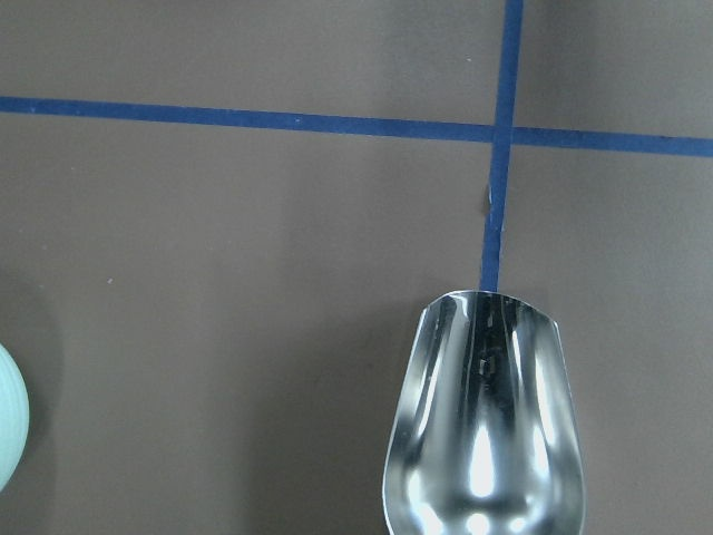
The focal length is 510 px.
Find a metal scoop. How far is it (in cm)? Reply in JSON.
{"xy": [484, 459], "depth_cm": 26.4}
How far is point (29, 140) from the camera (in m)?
0.32
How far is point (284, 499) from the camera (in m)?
0.30
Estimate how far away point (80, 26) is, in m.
0.32
